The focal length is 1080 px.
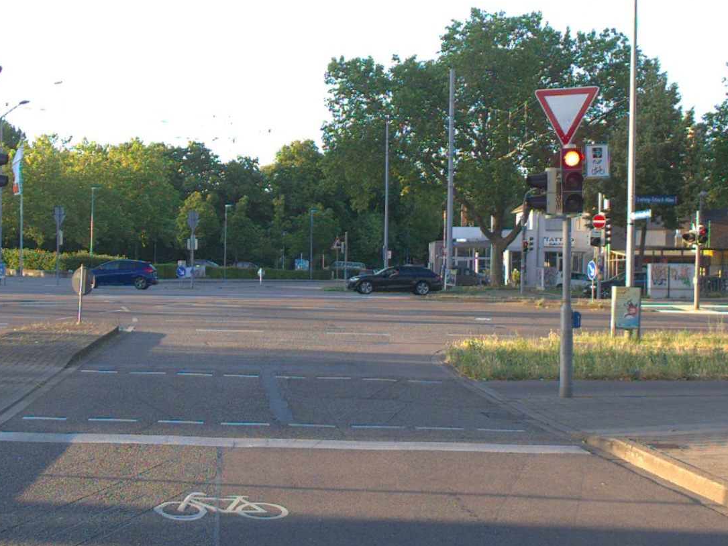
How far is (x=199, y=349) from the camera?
19.6 meters

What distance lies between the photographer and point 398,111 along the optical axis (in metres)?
64.7

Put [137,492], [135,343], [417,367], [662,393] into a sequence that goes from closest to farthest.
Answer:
1. [137,492]
2. [662,393]
3. [417,367]
4. [135,343]

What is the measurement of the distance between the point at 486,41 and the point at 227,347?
159 feet

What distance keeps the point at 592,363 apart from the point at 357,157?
169ft

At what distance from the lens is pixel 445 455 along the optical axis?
31.4 ft

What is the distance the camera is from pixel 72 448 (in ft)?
30.3

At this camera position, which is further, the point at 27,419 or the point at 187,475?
the point at 27,419

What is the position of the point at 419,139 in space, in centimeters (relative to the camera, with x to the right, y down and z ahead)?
(324, -753, 6431)

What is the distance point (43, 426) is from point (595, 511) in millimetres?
5552

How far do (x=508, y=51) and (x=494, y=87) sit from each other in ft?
9.62

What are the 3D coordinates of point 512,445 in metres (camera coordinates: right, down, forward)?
(1.40, 1.55, 10.41)

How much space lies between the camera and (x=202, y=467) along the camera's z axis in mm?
8649

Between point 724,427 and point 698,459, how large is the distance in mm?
2205

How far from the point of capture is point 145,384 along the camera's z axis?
1415 cm

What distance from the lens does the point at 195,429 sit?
415 inches

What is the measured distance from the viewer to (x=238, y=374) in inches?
632

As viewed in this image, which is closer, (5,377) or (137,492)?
(137,492)

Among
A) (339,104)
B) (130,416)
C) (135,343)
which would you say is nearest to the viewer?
(130,416)

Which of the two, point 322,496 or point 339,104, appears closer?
point 322,496

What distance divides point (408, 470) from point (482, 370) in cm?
842

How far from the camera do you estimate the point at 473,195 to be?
209 ft

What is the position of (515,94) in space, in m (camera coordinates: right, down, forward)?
(8.90, -10.04, 64.76)
